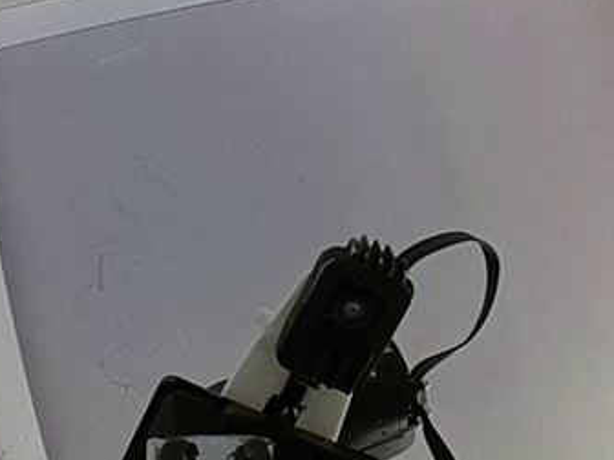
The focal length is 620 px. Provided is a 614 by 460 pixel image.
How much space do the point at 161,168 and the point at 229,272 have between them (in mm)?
148

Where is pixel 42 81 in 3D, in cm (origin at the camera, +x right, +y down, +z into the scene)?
(-32.6, -18.1, 70.4)

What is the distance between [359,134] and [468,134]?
0.15 metres

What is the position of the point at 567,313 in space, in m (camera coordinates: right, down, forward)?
(0.359, 0.121, 0.809)

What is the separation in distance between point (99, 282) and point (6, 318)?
12.1 centimetres

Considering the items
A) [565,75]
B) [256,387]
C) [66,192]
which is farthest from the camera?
[565,75]

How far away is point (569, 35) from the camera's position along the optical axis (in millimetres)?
849

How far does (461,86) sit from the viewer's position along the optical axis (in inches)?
31.74

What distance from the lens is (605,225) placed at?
0.83 m

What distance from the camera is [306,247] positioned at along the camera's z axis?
0.75 meters

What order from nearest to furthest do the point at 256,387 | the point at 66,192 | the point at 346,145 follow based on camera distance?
1. the point at 256,387
2. the point at 66,192
3. the point at 346,145

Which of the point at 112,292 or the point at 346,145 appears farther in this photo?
the point at 346,145

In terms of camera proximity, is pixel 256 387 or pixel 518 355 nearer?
pixel 256 387

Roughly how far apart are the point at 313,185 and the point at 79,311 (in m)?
0.32

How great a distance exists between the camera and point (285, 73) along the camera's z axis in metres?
0.76

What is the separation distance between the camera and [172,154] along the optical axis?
0.73 meters

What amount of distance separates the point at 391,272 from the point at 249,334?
21.12 inches

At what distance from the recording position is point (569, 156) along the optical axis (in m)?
0.83

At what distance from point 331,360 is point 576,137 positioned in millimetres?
740

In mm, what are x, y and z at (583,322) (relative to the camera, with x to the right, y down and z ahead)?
(387, 136, 813)

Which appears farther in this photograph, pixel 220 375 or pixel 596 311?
pixel 596 311

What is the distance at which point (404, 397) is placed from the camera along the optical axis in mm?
323

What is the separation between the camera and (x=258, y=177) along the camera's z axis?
2.446 feet
